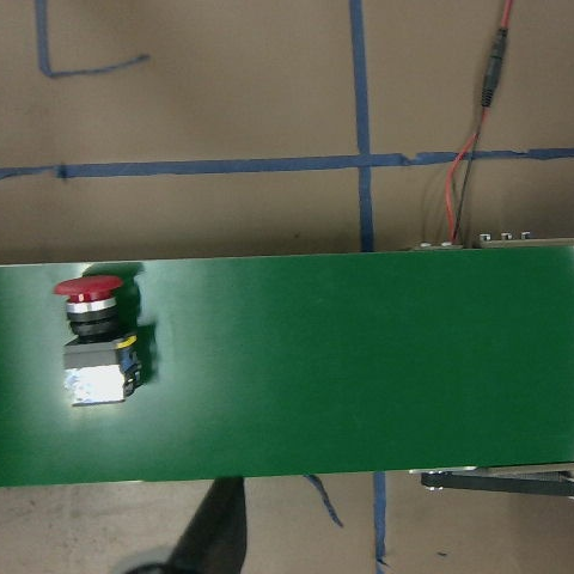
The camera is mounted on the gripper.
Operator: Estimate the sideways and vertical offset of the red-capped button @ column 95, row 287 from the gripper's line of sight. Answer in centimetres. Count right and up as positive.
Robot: [-18.8, +3.5]
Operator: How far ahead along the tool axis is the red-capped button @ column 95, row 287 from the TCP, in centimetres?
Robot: 20.0
